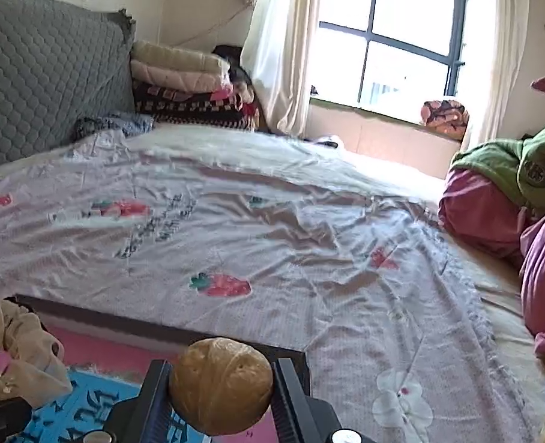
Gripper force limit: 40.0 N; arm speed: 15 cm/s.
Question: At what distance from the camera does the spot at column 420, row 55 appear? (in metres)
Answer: 3.1m

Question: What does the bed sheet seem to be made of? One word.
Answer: Fabric

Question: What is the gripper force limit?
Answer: The gripper force limit is 40.0 N.

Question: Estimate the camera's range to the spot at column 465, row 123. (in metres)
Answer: 2.7m

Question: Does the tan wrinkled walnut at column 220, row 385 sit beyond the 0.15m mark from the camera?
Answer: no

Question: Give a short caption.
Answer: A gripper holding a walnut beside a bed in a bright room.

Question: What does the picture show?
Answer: A gripper holds a round, tan, walnut-like object in front of a bed with a floral-patterned sheet, with folded bedding and a window in the background.

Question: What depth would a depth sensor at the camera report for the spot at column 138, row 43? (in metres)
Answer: 1.7m

